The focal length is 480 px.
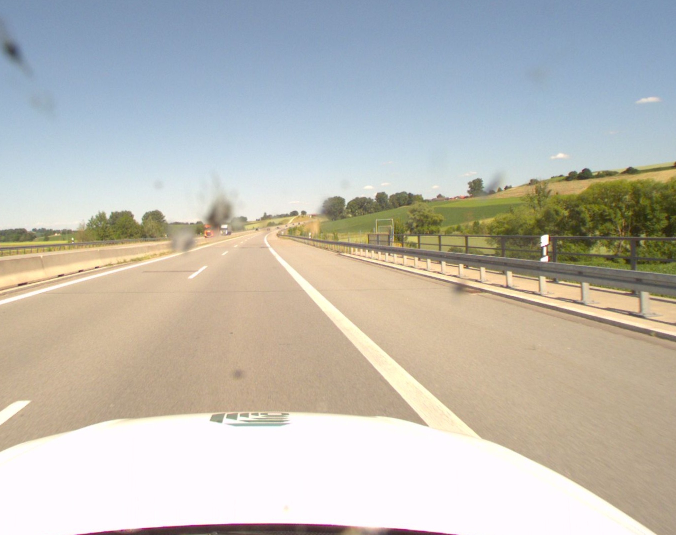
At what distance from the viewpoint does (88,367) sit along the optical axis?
205 inches

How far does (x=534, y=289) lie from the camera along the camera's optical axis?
12095 mm

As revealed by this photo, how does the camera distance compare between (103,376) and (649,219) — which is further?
(649,219)

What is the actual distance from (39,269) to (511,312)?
13581 mm

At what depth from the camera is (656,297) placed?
10319 mm

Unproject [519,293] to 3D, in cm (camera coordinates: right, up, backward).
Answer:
(377, -50, -1168)

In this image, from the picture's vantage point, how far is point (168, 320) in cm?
828

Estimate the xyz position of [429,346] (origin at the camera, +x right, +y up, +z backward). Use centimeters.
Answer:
(110, -100, -680)

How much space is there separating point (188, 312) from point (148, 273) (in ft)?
31.8

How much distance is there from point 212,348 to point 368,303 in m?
4.84

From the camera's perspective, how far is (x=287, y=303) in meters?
10.5

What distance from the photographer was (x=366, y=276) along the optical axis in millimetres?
16892

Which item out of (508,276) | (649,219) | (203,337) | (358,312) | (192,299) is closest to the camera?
(203,337)

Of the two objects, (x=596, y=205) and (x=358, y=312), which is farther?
(x=596, y=205)

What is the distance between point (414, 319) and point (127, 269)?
15.6m

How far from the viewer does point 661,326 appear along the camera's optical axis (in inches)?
314

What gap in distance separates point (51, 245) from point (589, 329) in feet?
163

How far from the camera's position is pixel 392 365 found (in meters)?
5.80

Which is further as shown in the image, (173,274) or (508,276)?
(173,274)

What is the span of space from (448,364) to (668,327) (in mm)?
3880

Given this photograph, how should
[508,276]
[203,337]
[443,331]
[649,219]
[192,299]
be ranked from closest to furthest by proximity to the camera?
[203,337] < [443,331] < [192,299] < [508,276] < [649,219]

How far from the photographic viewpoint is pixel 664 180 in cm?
8493

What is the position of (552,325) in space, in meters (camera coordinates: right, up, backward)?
(3.17, -0.84, -8.42)
